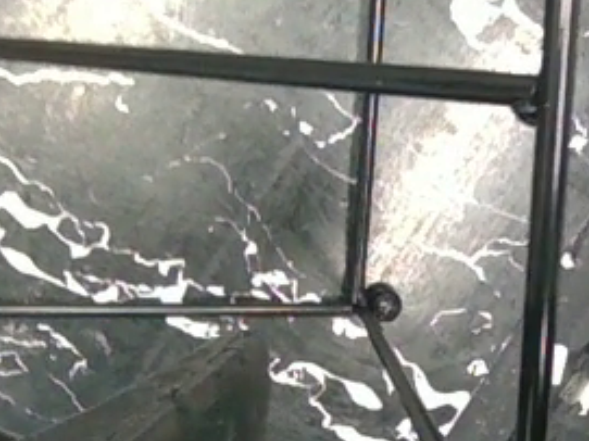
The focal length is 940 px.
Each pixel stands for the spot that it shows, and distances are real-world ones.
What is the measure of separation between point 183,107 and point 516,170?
0.12 meters

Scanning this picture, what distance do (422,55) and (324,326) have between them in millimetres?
100

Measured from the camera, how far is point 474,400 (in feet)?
1.13

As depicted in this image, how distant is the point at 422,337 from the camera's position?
1.110 ft

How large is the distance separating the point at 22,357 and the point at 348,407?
10.8cm

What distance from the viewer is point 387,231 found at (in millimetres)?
332

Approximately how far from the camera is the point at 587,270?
1.116 ft

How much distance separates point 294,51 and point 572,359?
0.15 meters

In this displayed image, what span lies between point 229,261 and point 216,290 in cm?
1.1

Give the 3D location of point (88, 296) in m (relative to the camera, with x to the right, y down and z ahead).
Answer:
(-0.065, 0.025, 0.329)

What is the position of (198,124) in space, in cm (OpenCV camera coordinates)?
(-2.9, -3.1, 32.3)

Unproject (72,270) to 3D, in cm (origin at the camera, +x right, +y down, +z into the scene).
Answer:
(-6.9, 1.6, 32.8)

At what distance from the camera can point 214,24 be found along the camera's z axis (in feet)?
1.05

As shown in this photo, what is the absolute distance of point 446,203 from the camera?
332 mm

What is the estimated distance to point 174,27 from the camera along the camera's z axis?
1.046 feet

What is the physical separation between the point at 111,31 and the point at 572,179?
16.3cm

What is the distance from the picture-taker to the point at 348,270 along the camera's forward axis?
0.33 meters

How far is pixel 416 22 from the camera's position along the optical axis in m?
0.32
